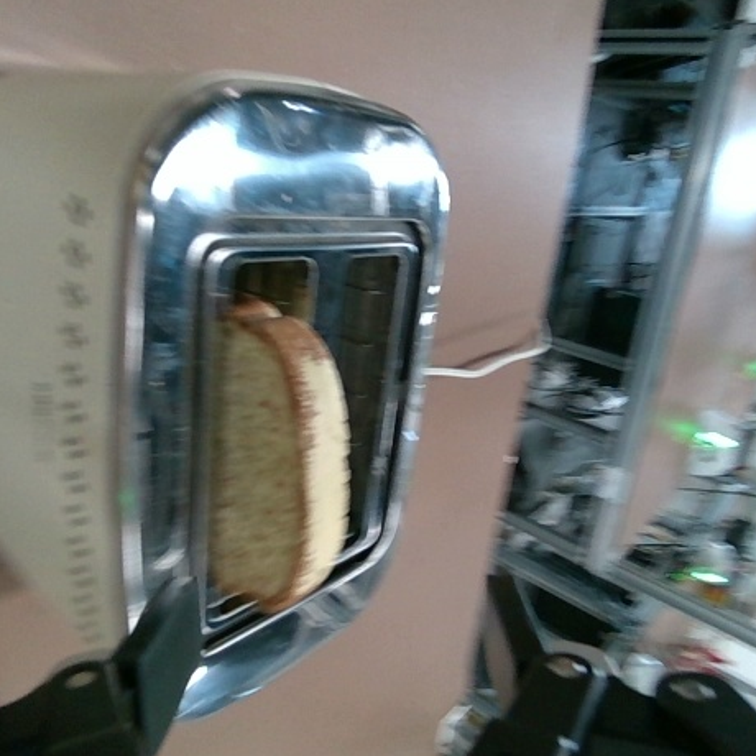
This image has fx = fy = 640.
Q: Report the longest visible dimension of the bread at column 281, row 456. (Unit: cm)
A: 10.1 cm
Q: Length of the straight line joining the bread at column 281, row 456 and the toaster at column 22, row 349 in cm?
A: 11.3 cm
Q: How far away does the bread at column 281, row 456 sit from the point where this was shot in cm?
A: 19.4 cm
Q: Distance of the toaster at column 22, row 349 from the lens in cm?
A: 23.1 cm
